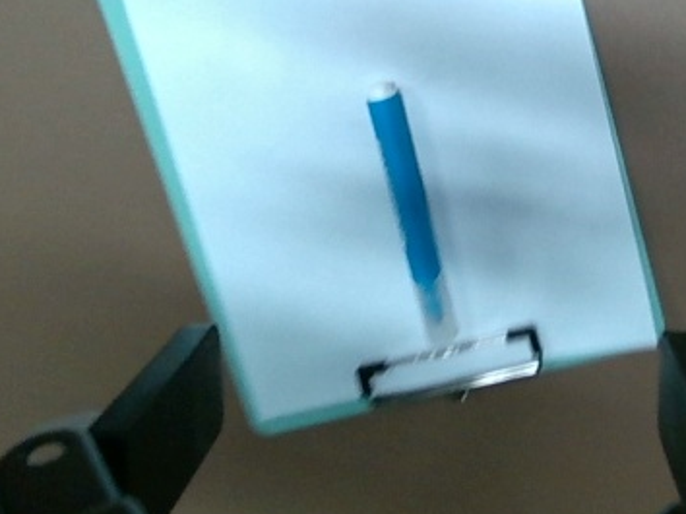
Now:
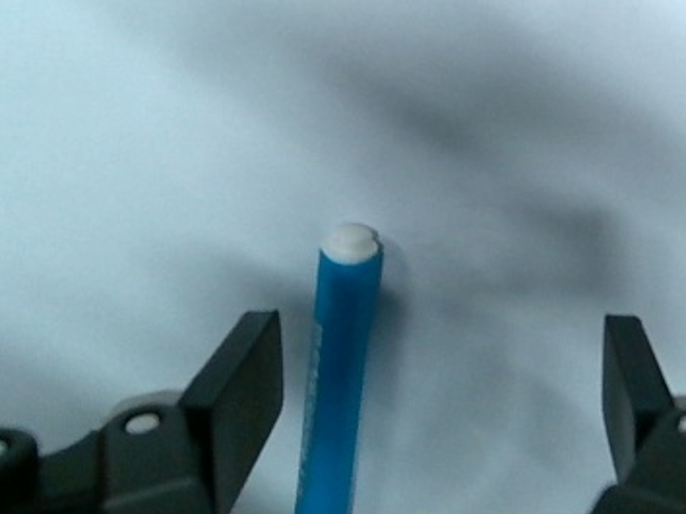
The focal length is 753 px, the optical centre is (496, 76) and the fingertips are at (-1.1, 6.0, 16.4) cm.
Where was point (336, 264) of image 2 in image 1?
[377, 103]
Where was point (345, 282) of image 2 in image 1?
[384, 110]
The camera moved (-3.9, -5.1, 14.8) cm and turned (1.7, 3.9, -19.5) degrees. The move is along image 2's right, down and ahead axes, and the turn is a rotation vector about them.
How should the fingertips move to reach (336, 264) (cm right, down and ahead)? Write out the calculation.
Match in image 1: (377, 103)
Lens distortion: small
Corrected for the turn = (377, 103) rotated by (-1.7, -3.9, 19.5) degrees = (319, 75)
Disparity in y = 75 - 264 = -189 px
Pixels from centre = 75 - 76 = -1 px
Depth = (focal length × move down - pixels from centre × move ahead) / disparity = (753 × (-5.1) - (-1) × 14.8) / (-189) = (-3840.3 - (-14.8)) / (-189) = -3825.5 / (-189) = 20.2 cm
Right of the camera = (x - centre x) × depth / focal length = (336 - 496) × 20.2 / 753 = -4.3 cm
Down from the camera = (y - centre y) × depth / focal length = (264 - 76) × 20.2 / 753 = 5.0 cm
Offset = (right, down, depth) - fingertips = (-4.3, 5.0, 20.2) - (-1.1, 6.0, 16.4) = (-3.2, -1.0, 3.8) cm
If I closed now, would that point be between the fingertips? no
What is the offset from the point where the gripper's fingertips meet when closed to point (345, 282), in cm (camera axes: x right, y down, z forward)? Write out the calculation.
Match in image 1: (384, 110)
Lens distortion: small
Corrected for the turn = (384, 110) rotated by (-1.7, -3.9, 19.5) degrees = (323, 84)
Disparity in y = 84 - 282 = -198 px
Pixels from centre = 84 - 76 = 8 px
Depth = (focal length × move down - pixels from centre × move ahead) / disparity = (753 × (-5.1) - 8 × 14.8) / (-198) = (-3840.3 - 118.4) / (-198) = -3958.7 / (-198) = 20.0 cm
Right of the camera = (x - centre x) × depth / focal length = (345 - 496) × 20.0 / 753 = -4.0 cm
Down from the camera = (y - centre y) × depth / focal length = (282 - 76) × 20.0 / 753 = 5.5 cm
Offset = (right, down, depth) - fingertips = (-4.0, 5.5, 20.0) - (-1.1, 6.0, 16.4) = (-2.9, -0.5, 3.6) cm
If I closed now, would that point be between the fingertips? no
